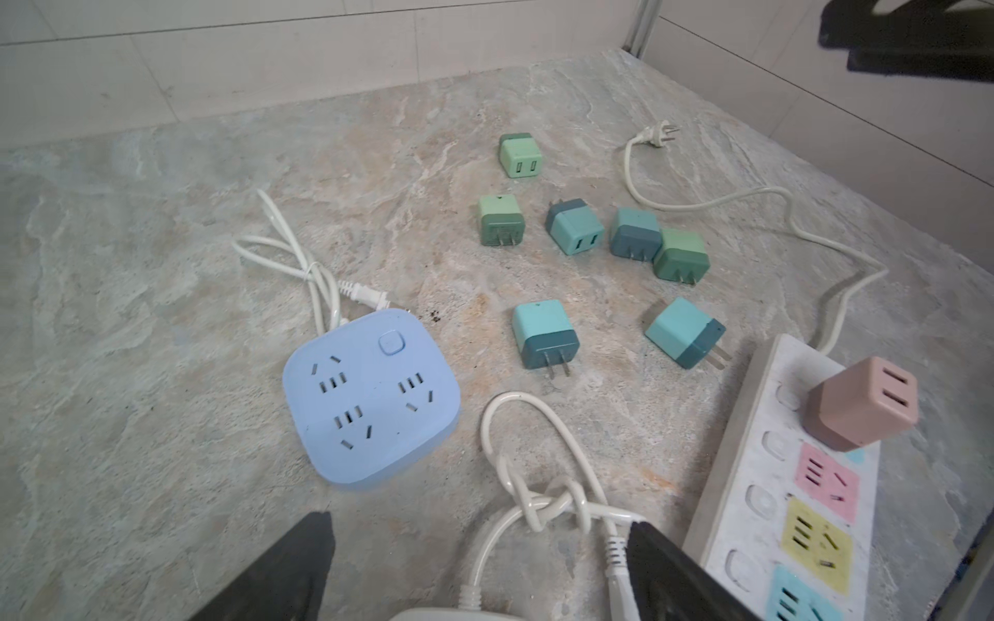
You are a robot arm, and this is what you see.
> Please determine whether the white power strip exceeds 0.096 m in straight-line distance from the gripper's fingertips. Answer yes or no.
yes
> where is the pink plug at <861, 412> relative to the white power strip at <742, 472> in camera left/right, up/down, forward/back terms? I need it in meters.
0.060 m right, 0.038 m up, 0.012 m back
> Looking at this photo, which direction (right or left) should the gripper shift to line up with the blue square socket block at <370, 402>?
left
